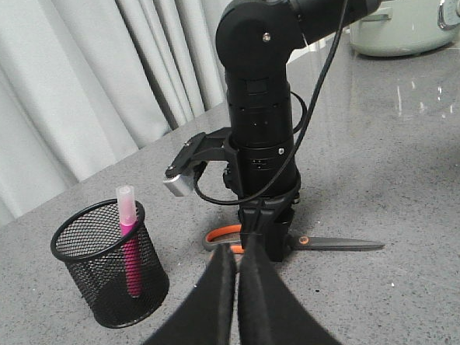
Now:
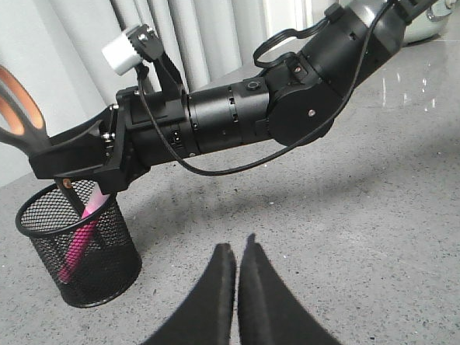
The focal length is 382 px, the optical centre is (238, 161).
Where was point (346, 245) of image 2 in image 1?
[366, 262]
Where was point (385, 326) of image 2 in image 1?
[407, 344]
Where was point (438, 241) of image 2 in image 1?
[458, 255]
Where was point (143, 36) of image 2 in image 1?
moved
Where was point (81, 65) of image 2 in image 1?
[102, 92]
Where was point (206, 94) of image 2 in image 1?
moved
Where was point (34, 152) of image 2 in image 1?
moved
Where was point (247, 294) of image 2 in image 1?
on the gripper
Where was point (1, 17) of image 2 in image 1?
[26, 51]
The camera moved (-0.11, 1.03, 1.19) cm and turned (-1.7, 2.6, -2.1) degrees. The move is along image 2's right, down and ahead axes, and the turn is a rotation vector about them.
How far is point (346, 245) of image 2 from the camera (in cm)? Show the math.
Match in image 1: (366, 262)
Lens distortion: small
Corrected for the turn = (366, 262) rotated by (1.7, -2.6, 2.1) degrees = (343, 253)
Parallax in y = 253 − 245 = 8 px, too small to triangulate
Estimated depth ≈ 37.7 cm
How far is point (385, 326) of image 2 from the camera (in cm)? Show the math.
Match in image 1: (407, 344)
Lens distortion: small
Corrected for the turn = (407, 344) rotated by (1.7, -2.6, 2.1) degrees = (378, 333)
Parallax in x = 378 − 385 = -7 px, too small to triangulate
Estimated depth ≈ 30.0 cm
